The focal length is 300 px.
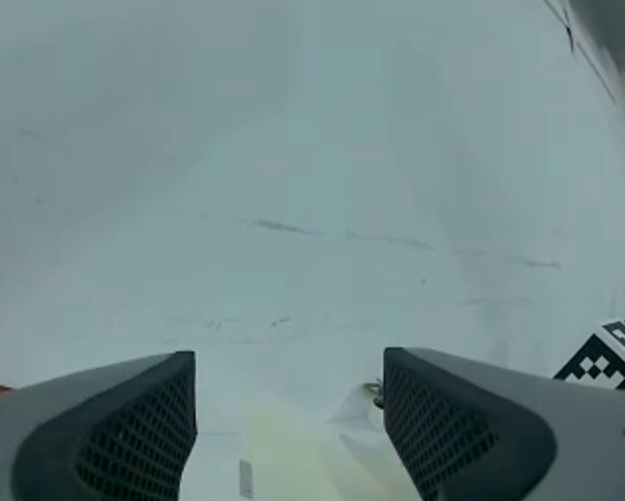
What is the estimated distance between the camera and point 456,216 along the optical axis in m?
0.563

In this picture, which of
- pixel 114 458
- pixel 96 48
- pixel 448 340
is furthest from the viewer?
pixel 448 340

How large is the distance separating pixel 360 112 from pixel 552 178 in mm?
742

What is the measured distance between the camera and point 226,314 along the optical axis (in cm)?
38.1

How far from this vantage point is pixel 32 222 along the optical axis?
10.30 inches

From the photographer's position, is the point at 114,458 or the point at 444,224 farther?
the point at 444,224

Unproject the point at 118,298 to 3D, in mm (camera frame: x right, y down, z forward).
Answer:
(-226, 63, 318)

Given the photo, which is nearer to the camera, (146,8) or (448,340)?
(146,8)

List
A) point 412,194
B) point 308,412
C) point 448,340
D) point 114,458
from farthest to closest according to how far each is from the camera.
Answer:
point 448,340 → point 412,194 → point 308,412 → point 114,458

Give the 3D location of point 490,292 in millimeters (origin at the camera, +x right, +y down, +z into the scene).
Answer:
(401, 103, 643)

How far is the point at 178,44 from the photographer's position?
0.307m

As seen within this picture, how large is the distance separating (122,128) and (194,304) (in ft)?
0.761

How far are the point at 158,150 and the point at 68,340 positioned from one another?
25.5 centimetres

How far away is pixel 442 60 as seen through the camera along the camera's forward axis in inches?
20.53

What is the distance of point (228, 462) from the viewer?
0.404 metres

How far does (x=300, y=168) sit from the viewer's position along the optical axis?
0.404m

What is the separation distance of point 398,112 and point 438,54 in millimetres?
198

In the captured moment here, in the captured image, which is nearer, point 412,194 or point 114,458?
point 114,458

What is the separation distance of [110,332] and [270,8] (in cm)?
49.3

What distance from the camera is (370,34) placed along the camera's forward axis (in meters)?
0.436

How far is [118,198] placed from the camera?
1.000ft

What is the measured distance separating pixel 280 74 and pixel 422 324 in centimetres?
48.5

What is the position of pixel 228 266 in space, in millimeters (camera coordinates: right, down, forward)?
(-106, 22, 374)
